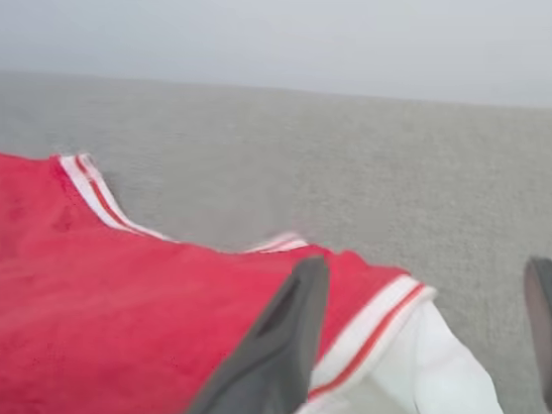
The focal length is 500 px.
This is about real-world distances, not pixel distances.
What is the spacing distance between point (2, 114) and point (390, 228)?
1.085ft

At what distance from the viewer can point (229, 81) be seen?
2.099 ft

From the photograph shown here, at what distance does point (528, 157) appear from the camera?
33.1 centimetres

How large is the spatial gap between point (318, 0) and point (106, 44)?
0.262 m

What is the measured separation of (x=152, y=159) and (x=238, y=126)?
64 millimetres

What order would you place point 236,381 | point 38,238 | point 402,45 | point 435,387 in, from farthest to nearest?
point 402,45
point 38,238
point 435,387
point 236,381

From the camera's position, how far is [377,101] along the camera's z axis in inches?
15.89

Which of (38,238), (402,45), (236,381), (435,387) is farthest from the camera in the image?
(402,45)

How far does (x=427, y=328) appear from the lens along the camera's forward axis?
0.203 meters

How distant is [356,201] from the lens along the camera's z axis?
1.039ft

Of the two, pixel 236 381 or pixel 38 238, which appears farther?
pixel 38 238

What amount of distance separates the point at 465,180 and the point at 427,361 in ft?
0.534

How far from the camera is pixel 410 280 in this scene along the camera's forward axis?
0.216 m

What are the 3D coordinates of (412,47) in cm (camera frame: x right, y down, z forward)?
(15.1, -18.1, 54.6)

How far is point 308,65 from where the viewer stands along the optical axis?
1.956 feet

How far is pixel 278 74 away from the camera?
0.616 metres

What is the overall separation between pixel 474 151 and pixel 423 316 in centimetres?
18.0

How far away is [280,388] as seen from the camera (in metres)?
0.083

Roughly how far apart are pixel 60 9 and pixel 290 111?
1.192ft

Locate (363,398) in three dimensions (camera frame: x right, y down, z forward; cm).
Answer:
(3.4, 7.6, 20.0)

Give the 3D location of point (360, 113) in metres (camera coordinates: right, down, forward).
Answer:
(0.066, -0.074, 0.393)

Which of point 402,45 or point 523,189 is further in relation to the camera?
point 402,45

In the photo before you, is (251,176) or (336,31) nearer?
(251,176)
